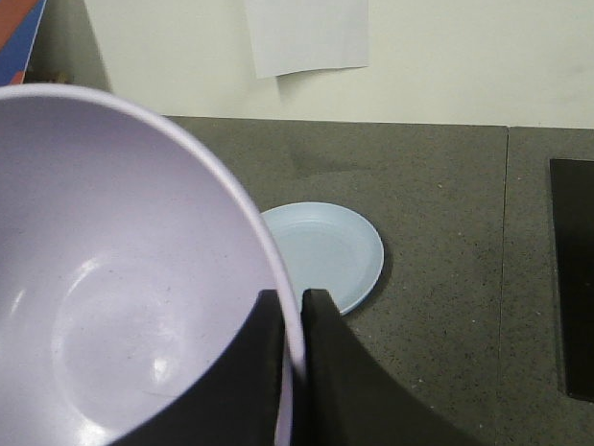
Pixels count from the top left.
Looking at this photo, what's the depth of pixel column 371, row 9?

79.8 cm

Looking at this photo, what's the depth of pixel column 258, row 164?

88.3 cm

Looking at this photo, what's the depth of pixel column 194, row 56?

98.1 cm

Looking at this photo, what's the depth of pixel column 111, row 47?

103.9 cm

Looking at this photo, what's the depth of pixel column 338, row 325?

9.7 cm

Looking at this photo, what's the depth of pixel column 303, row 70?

89.4 cm

